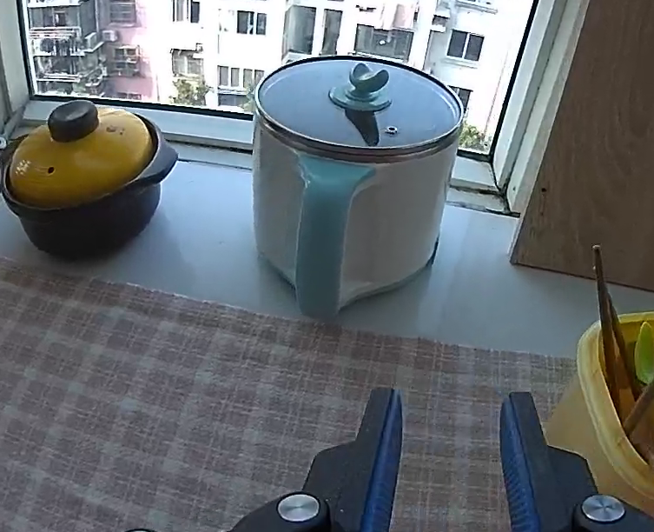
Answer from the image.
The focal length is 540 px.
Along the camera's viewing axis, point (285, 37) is 558mm out.
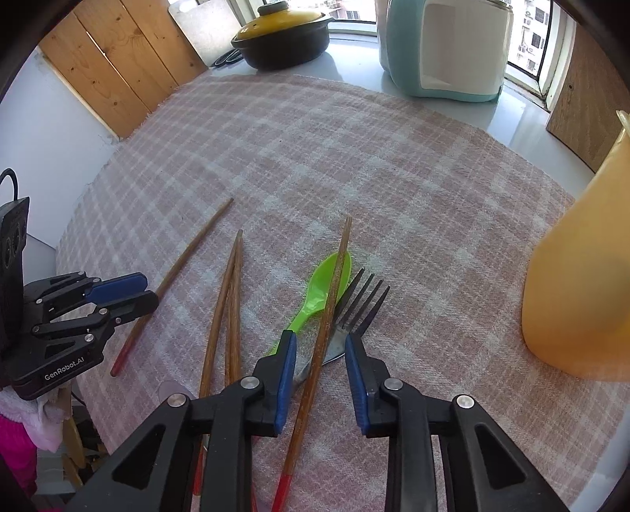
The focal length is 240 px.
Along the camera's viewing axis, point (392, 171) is 175mm out.
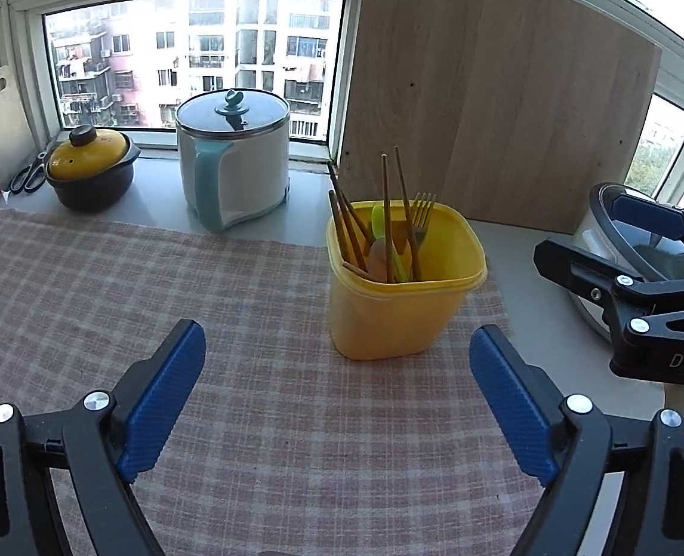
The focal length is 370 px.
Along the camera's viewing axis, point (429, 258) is 418mm out.
